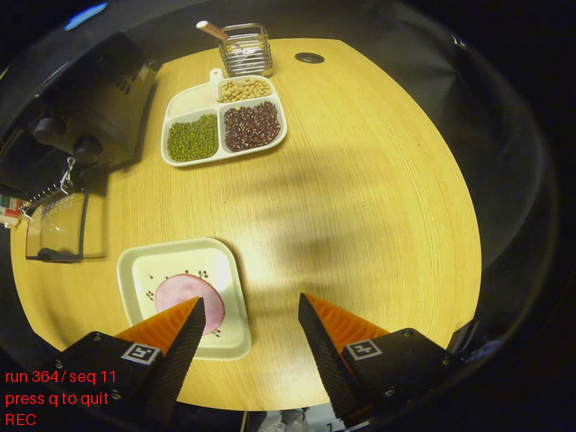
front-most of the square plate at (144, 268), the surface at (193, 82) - the square plate at (144, 268)
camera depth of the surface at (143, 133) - 264 mm
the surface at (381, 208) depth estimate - 229 mm
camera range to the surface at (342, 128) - 258 mm
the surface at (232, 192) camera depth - 237 mm
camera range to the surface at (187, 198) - 236 mm
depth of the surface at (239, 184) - 240 mm
